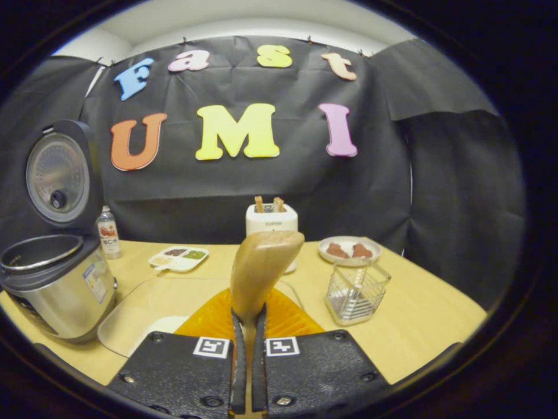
Prompt: I want to know how far the wooden spoon at pixel (261, 267) is from the camera. In centimetres, please.
Response: 9.0

Prompt: farther from camera: the spot at pixel (250, 320) than the spot at pixel (334, 241)?
Response: nope

Prompt: For the spot at pixel (317, 198) and the small plate at pixel (349, 249), which is farther from the camera?
Response: spot at pixel (317, 198)

Prompt: Which sits closer to the camera, the spot at pixel (284, 223) or the spot at pixel (183, 141), in this frame?
Response: spot at pixel (284, 223)

